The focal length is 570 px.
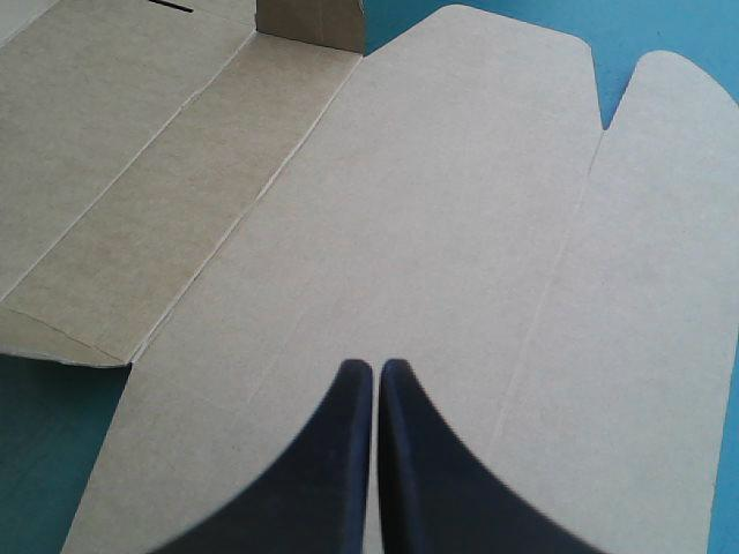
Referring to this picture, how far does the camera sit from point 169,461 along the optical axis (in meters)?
0.278

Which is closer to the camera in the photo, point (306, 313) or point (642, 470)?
point (642, 470)

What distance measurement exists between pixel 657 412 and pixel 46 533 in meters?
0.297

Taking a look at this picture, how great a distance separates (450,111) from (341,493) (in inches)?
14.47

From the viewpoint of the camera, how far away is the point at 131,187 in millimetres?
374

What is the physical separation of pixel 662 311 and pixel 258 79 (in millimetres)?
316

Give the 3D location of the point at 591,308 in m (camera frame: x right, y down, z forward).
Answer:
(0.126, 0.033, 0.322)

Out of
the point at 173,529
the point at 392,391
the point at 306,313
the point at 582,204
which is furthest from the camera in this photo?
the point at 582,204

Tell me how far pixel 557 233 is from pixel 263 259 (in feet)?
0.587

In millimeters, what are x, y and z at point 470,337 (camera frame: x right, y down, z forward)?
(56, 48, 312)

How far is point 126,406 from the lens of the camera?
0.293 m

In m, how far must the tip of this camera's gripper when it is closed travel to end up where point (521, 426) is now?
0.188

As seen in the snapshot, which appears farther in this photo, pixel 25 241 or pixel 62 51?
pixel 62 51

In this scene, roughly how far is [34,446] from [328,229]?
19.1 centimetres

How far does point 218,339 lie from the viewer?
0.313 metres

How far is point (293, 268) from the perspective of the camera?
33.7 cm

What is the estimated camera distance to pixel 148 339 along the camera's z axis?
12.32 inches

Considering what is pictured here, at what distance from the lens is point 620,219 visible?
0.355 m

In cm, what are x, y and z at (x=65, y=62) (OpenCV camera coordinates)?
(-23.4, -14.5, 44.5)

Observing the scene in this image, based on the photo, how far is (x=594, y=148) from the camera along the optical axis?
38.9 centimetres

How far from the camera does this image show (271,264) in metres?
0.339

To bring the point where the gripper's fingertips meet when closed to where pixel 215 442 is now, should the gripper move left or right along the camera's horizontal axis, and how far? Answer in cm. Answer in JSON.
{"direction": "left", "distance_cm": 7.6}

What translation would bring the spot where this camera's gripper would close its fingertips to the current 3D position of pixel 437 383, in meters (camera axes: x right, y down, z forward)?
(0.035, 0.038, 0.176)

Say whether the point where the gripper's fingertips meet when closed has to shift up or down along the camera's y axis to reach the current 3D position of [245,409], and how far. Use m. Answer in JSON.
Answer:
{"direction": "down", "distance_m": 0.049}

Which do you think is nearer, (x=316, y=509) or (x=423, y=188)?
(x=316, y=509)

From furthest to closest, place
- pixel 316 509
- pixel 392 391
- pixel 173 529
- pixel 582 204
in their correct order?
pixel 582 204, pixel 173 529, pixel 392 391, pixel 316 509

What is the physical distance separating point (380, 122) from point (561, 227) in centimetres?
14.4
